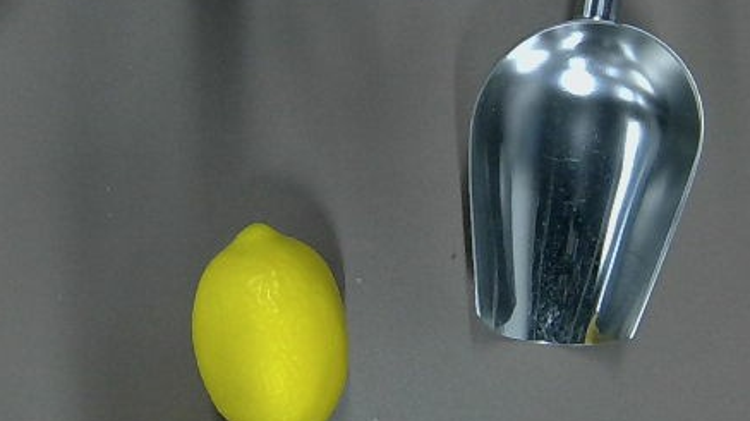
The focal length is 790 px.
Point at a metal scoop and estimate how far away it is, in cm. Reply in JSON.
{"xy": [586, 131], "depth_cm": 34.0}
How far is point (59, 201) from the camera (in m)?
0.376
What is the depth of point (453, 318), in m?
0.368
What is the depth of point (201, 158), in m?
0.376
